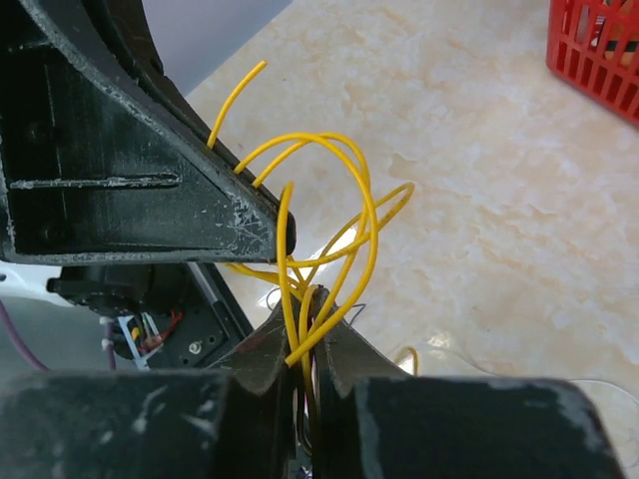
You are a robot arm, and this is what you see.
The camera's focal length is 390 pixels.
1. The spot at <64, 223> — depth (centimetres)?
around 12.2 cm
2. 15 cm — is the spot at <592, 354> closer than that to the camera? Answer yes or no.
no
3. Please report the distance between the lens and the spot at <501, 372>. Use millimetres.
around 350 mm
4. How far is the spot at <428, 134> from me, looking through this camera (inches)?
around 17.4 in
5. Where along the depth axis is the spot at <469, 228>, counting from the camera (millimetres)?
around 396 mm
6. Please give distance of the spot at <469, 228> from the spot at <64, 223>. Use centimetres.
around 36.0 cm
